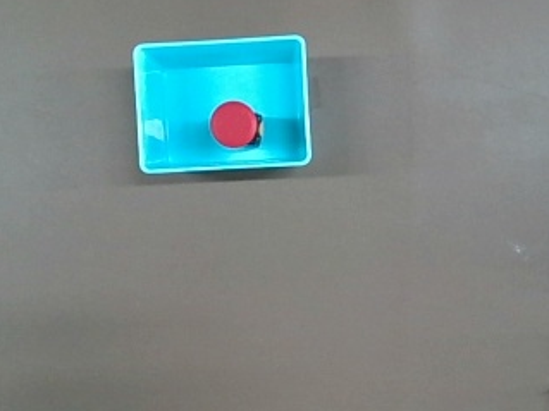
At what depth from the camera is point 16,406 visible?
647 mm

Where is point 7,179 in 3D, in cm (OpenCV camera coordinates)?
(-25.3, -2.4, 64.1)

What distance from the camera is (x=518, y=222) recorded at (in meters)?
0.614

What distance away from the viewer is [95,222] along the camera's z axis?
2.091 feet

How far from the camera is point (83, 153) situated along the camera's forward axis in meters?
0.636

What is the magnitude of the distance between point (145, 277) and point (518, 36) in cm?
41.5

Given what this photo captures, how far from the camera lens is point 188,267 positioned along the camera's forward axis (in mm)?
633

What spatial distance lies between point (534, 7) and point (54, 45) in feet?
1.475

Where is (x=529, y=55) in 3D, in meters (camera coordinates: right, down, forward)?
(0.236, -0.139, 0.609)

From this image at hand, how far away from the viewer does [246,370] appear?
0.633m

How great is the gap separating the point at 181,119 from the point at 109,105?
0.070 m

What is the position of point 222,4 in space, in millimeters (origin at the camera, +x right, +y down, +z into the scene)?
(-48, -187, 624)

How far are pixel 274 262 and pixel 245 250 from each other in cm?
3.0

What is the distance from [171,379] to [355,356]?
0.578 feet

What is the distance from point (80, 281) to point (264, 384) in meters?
0.201

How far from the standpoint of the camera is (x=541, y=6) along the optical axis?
1.990 ft

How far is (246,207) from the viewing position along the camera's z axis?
62.9 cm

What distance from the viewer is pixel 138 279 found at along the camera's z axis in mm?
636
